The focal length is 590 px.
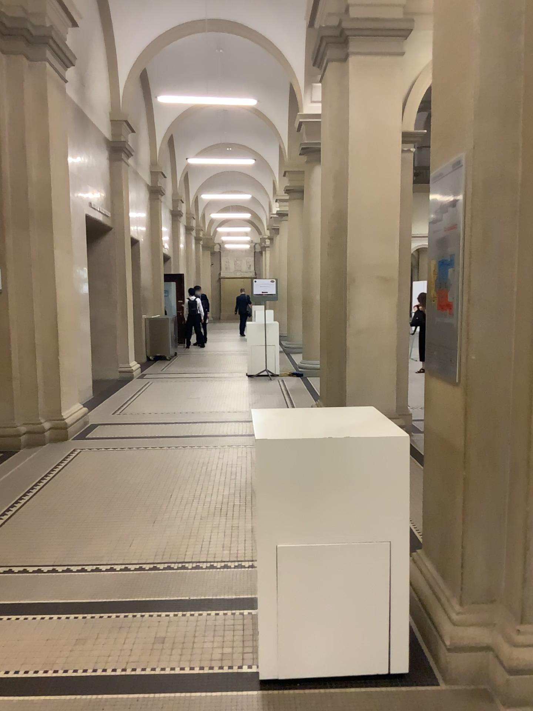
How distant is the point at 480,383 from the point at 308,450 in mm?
731

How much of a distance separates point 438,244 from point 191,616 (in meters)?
2.06

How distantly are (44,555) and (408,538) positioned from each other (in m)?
2.18

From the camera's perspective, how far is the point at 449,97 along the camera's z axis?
2.39 metres

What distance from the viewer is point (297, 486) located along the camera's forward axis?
7.41 feet

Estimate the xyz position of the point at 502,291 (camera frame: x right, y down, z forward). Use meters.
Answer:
(0.89, -0.21, 2.22)

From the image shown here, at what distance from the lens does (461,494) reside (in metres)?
2.43

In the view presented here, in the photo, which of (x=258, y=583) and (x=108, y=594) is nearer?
(x=258, y=583)

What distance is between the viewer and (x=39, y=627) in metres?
2.72

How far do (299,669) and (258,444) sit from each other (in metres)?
0.91

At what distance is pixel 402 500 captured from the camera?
2.29m

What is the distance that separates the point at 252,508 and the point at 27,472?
322 cm

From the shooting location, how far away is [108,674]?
2.39 metres

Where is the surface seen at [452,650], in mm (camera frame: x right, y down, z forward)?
(741, 1196, 2334)

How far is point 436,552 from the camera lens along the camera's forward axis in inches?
103

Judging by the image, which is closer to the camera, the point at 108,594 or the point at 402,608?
the point at 402,608

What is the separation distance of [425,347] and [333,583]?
3.58ft

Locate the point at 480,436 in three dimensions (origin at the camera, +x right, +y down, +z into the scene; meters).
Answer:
(0.85, 0.35, 2.34)

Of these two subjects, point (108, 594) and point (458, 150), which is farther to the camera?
point (108, 594)

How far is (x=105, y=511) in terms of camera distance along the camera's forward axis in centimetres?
412

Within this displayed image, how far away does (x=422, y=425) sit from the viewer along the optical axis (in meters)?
2.75
